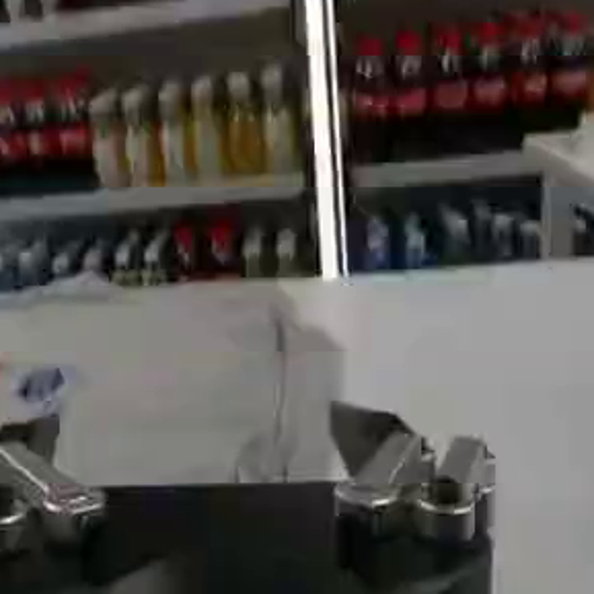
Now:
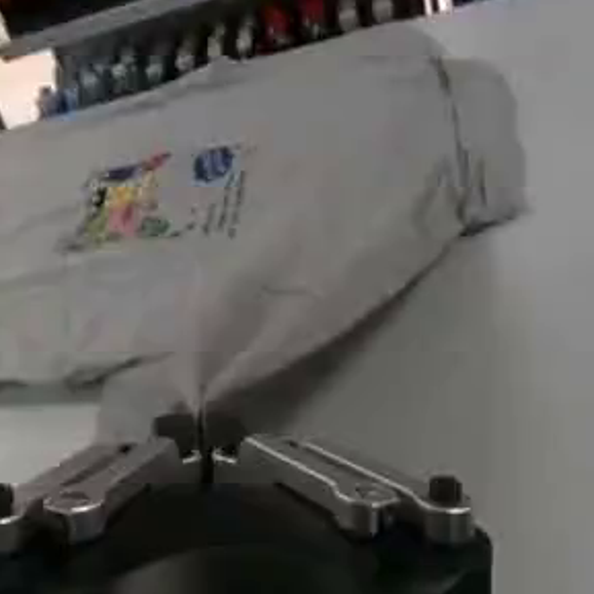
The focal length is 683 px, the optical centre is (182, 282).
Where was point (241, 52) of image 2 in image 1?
[147, 263]
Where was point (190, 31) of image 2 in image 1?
[105, 232]
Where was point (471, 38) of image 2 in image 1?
[326, 316]
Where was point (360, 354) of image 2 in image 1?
out of view
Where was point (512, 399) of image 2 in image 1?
out of view
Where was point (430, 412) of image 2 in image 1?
out of view
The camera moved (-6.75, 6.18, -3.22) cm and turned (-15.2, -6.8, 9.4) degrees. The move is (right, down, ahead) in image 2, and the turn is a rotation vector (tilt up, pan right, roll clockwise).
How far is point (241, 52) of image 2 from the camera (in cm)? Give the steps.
Match in image 1: (147, 263)
Lens distortion: small
With the camera's turn undone = (147, 263) rotated by (15.2, 6.8, -9.4) degrees = (210, 76)
Shift in x = 210 - 241 = -31 px
Pixels from centre = 210 - 182 = 28 px
Depth = (focal length * move right - pixels from centre * move ahead) / shift = (683 * (-6.75) - 28 * (-3.22)) / (-31) = (-4610.25 - (-90.16)) / (-31) = -4520.09 / (-31) = 145.8 cm
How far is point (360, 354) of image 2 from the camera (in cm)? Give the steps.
Match in image 1: out of view, so can't triangulate
Depth ≈ 33.6 cm
